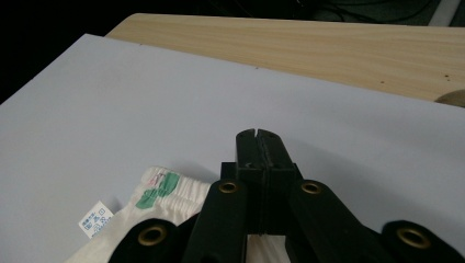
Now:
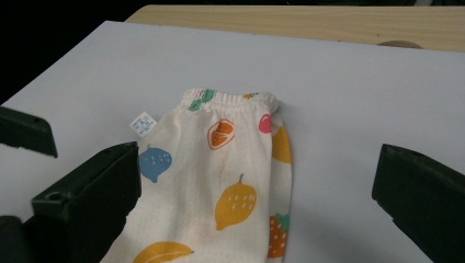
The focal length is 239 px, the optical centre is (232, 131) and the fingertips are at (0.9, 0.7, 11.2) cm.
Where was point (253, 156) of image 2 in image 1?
out of view
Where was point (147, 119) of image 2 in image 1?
[103, 214]
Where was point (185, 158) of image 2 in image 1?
out of view
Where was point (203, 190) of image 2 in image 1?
out of view
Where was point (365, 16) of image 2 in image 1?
[419, 43]
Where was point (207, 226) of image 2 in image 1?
out of view
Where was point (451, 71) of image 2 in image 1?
out of view
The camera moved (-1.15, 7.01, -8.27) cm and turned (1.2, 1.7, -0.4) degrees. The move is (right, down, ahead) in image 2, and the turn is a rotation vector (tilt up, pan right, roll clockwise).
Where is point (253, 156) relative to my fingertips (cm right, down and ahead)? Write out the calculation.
In image 1: out of view, so can't triangulate
Depth by eye ≈ 16.8 cm
Right of the camera = (x − centre x) × depth / focal length = (253 − 232) × 16.8 / 239 = 1.5 cm
Down from the camera = (y − centre y) × depth / focal length = (156 − 131) × 16.8 / 239 = 1.8 cm
From the fingertips = (right, down, depth) − fingertips = (1.5, 1.8, 16.8) − (0.9, 0.7, 11.2) = (0.6, 1.1, 5.6) cm
Would the fingertips close on that exact spot? no
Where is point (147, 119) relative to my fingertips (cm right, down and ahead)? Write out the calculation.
In image 1: (103, 214)
Lens distortion: small
With the camera's turn undone = (103, 214) rotated by (-1.2, -1.7, 0.4) degrees = (92, 220)
Parallax in y = 220 − 119 = 101 px
Pixels from centre = 220 − 131 = 89 px
Depth = (focal length × move down − pixels from centre × move ahead) / parallax = (239 × 7.01 − 89 × (-8.27)) / 101 = (1675.39 − (-736.03)) / 101 = 2411.42 / 101 = 23.9 cm
Right of the camera = (x − centre x) × depth / focal length = (147 − 232) × 23.9 / 239 = -8.5 cm
Down from the camera = (y − centre y) × depth / focal length = (119 − 131) × 23.9 / 239 = -1.2 cm
From the fingertips = (right, down, depth) − fingertips = (-8.5, -1.2, 23.9) − (0.9, 0.7, 11.2) = (-9.4, -1.9, 12.7) cm
Would the fingertips close on that exact spot? no
